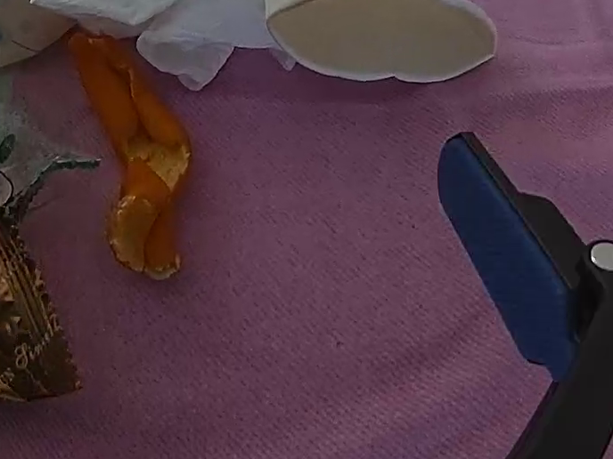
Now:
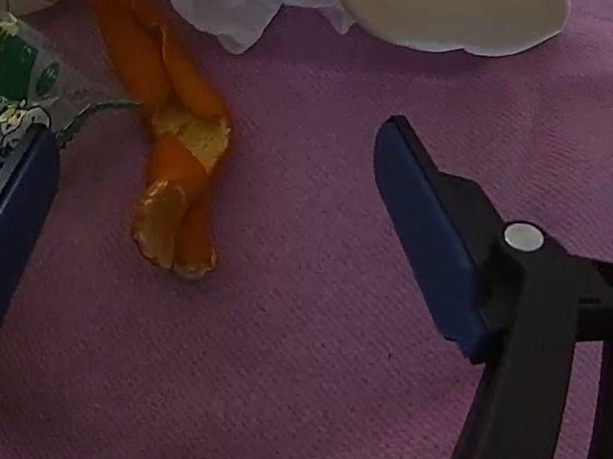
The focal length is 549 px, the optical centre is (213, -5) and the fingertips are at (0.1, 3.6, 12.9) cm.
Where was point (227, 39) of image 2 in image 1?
[186, 78]
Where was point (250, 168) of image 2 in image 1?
[209, 186]
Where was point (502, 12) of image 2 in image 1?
[430, 43]
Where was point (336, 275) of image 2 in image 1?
[287, 274]
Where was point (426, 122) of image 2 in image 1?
[363, 142]
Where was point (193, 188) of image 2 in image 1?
[159, 202]
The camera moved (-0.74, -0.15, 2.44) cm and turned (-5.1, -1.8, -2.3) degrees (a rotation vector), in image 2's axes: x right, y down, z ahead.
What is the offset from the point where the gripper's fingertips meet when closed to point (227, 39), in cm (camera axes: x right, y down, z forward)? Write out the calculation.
Match in image 1: (186, 78)
Lens distortion: small
Corrected for the turn = (186, 78) rotated by (5.1, 1.8, 2.3) degrees = (201, 28)
Parallax in x = 201 - 227 = -26 px
Pixels from centre = 201 - 213 = -12 px
Depth = (focal length · move right - pixels from centre · move ahead) / parallax = (549 · (-0.74) - (-12) · 2.44) / (-26) = (-406.26 - (-29.28)) / (-26) = -376.98 / (-26) = 14.5 cm
Right of the camera = (x - centre x) · depth / focal length = (227 - 213) · 14.5 / 549 = 0.4 cm
Down from the camera = (y - centre y) · depth / focal length = (39 - (-5)) · 14.5 / 549 = 1.2 cm
From the fingertips = (right, down, depth) - fingertips = (0.4, 1.2, 14.5) - (0.1, 3.6, 12.9) = (0.3, -2.4, 1.6) cm
Between the fingers? no
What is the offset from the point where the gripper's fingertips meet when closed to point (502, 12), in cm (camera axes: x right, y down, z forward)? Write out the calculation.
Match in image 1: (430, 43)
Lens distortion: too large to triangulate
Depth ≈ 13.0 cm
Right of the camera ≈ 7.6 cm
Down from the camera ≈ 0.4 cm
From the fingertips = (right, down, depth) - fingertips = (7.6, 0.4, 13.0) - (0.1, 3.6, 12.9) = (7.5, -3.2, 0.1) cm
Between the fingers? no
